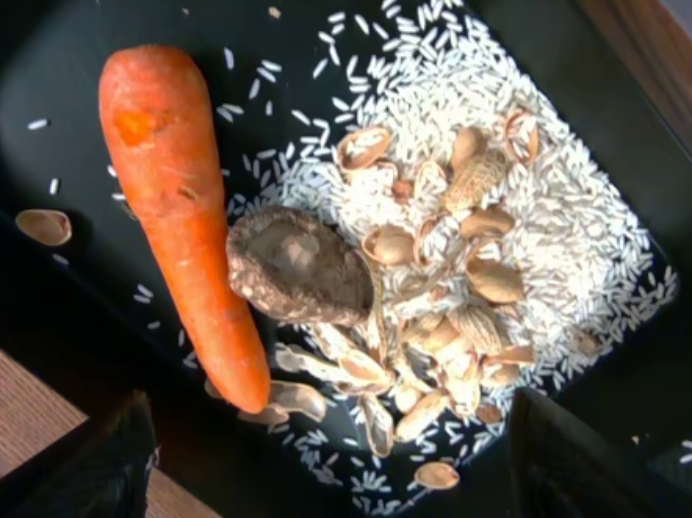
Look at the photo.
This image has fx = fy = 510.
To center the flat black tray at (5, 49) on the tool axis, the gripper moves 10.8 centimetres to the left and 5.5 centimetres up.
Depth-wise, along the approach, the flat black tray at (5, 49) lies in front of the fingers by 10.5 centimetres.
